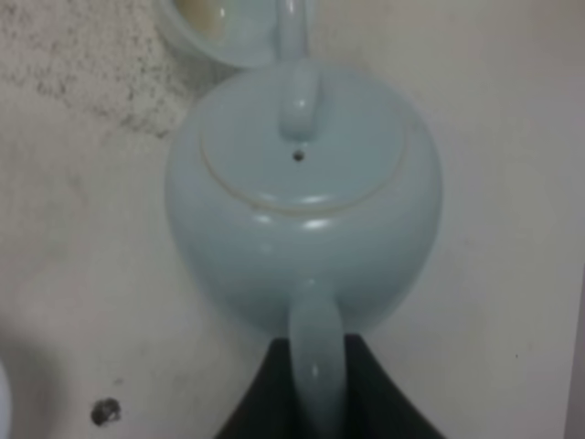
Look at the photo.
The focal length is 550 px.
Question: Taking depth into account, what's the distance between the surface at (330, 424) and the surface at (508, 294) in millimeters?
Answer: 246

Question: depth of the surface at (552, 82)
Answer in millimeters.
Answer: 340

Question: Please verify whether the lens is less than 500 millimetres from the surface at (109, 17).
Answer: Yep

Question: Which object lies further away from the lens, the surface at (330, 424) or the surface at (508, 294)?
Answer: surface at (508, 294)

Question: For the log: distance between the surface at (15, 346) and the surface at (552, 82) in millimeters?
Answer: 321

